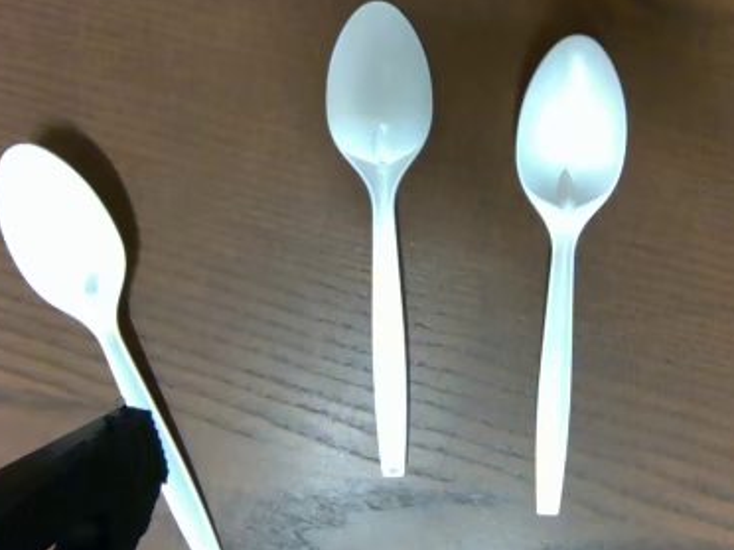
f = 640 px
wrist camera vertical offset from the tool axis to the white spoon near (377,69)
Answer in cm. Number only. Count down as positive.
-2.0
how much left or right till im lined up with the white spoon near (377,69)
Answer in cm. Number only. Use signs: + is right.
-2.5
